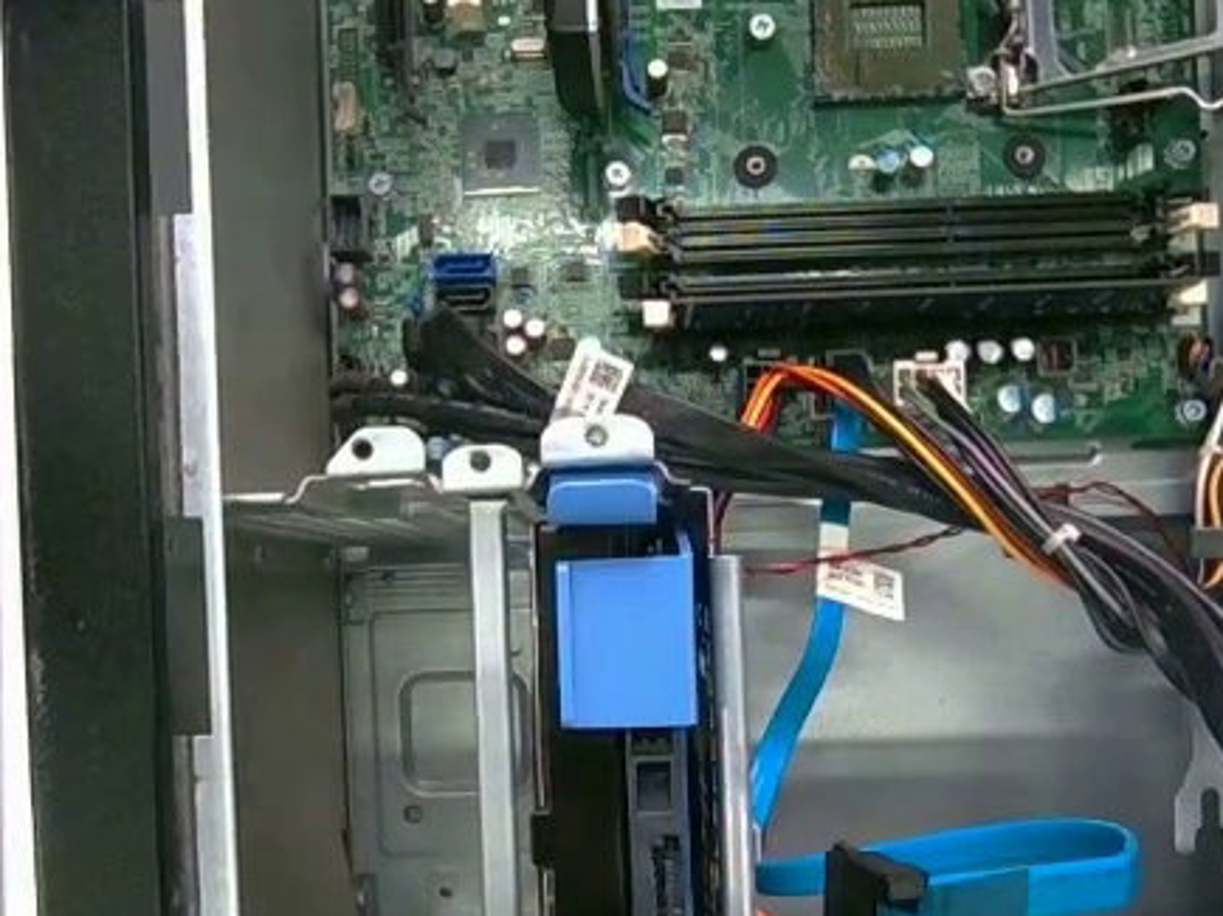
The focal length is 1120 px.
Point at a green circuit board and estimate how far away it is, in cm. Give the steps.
Location: (463, 156)
Opposite edges: (331, 173), (1201, 173)
Span in pixels = 1201 - 331 = 870 px
Real span: about 24.5 cm
Distance from the camera = focal length * real span / span in pixels = 1120 * 24.5 / 870 = 31.5 cm
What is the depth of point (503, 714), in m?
0.177
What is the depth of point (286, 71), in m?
0.277
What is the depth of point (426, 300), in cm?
31.3
